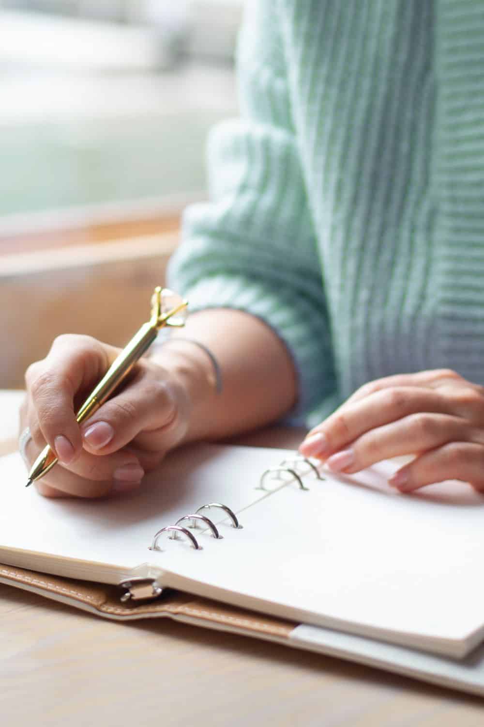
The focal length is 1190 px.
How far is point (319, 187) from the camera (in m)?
0.809
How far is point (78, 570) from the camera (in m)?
0.524
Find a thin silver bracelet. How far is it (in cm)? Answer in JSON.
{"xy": [202, 348], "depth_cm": 73.1}
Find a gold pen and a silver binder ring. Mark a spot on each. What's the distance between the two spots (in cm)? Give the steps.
Gold pen: pixel (121, 366), depth ≈ 58.8 cm
Silver binder ring: pixel (174, 536), depth ≈ 53.8 cm
Gap across the image ≈ 8.2 cm
Depth gap = 58.8 - 53.8 = 5.0 cm
Straight-line distance = sqrt(gap across the image^2 + depth gap^2) = sqrt(8.2^2 + 5.0^2) = 9.6 cm
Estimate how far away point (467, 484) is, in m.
0.598
